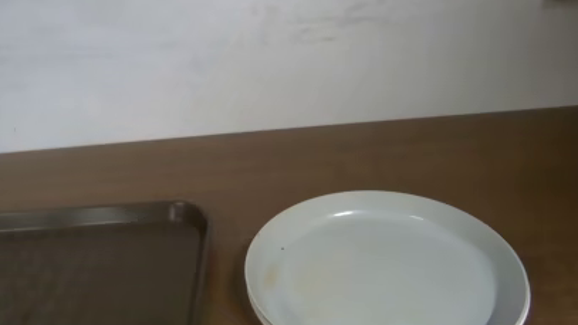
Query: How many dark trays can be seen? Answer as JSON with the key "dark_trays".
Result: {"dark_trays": 1}
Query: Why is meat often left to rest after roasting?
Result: Resting helps the meat keep more of its juices when it is cut.
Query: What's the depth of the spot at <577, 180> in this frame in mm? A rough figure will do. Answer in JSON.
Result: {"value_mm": 471}
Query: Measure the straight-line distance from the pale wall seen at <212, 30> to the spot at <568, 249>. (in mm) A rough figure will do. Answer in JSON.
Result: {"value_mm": 425}
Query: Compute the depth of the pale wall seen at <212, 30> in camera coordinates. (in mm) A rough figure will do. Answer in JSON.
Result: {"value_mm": 560}
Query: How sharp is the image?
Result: The image is rather soft and slightly blurry.
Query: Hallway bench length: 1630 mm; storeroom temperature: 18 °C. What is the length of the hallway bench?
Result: 1630 mm
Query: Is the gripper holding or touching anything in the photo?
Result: No gripper is visible, and nothing is seen being held or touched.
